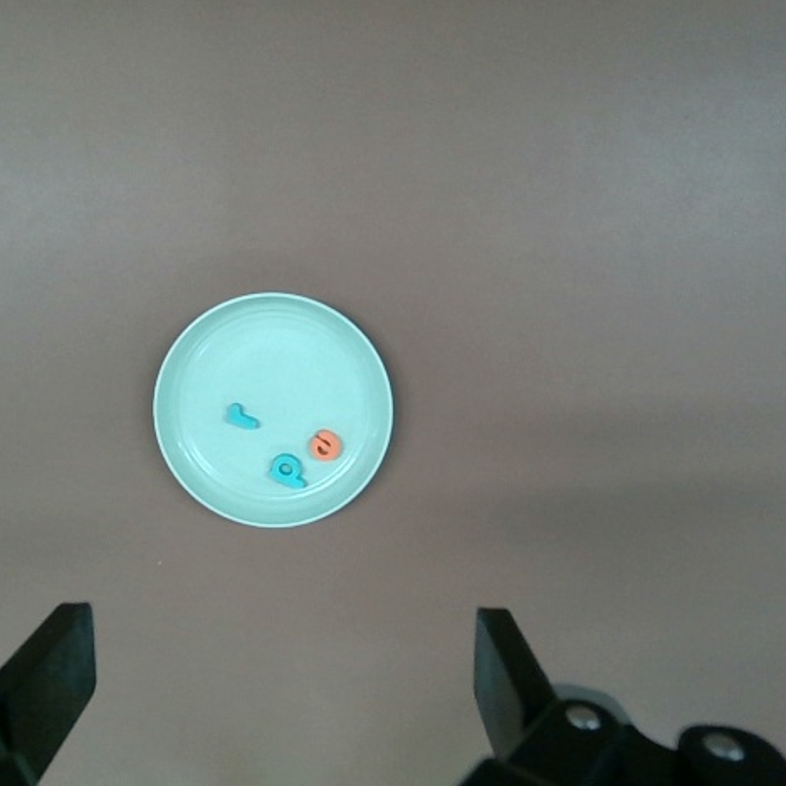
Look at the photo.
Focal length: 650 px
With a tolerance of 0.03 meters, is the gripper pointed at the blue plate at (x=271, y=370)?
No.
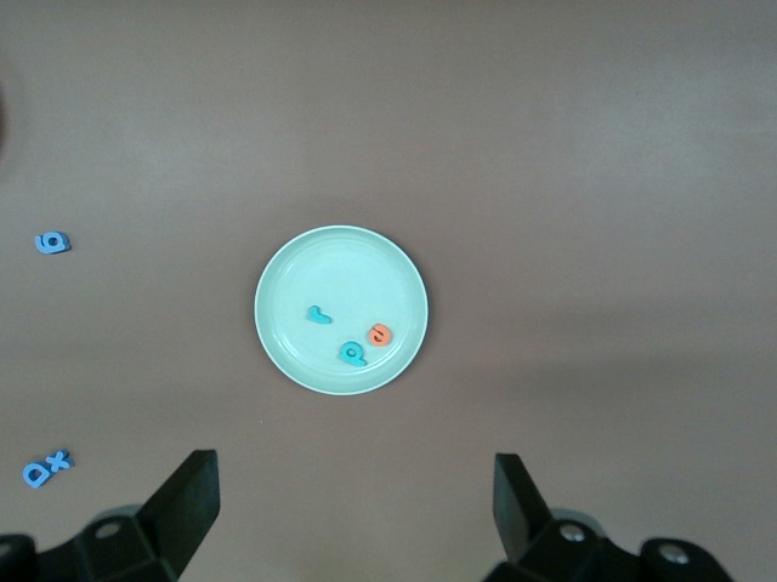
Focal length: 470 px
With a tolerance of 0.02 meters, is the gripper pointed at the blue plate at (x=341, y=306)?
No.
